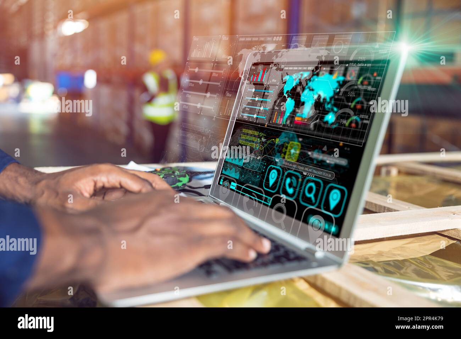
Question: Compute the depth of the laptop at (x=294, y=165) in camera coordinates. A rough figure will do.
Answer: 638 millimetres.

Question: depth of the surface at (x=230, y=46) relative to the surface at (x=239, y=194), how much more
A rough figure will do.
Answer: 110 millimetres.

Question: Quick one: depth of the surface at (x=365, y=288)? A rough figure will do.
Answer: 530 millimetres.

